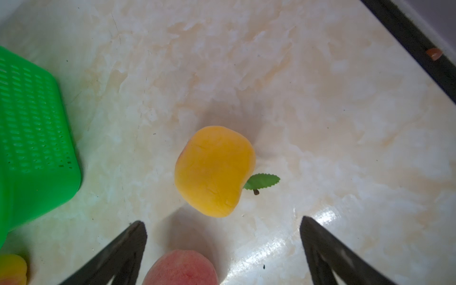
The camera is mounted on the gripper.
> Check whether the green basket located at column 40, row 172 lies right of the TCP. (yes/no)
No.
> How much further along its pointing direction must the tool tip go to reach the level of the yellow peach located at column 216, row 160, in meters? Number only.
0.04
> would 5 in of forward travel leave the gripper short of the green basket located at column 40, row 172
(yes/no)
No.
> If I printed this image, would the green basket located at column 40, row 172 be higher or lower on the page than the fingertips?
Higher.
